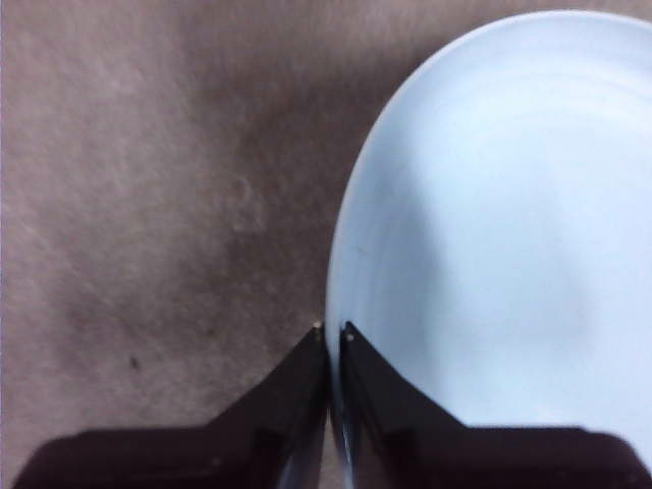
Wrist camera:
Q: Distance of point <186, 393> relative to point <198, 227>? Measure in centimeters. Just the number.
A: 6.3
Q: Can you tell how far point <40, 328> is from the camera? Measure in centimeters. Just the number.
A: 17.7
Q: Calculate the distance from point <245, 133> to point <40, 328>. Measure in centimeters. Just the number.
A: 10.8
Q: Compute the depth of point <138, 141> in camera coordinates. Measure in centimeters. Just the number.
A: 18.7
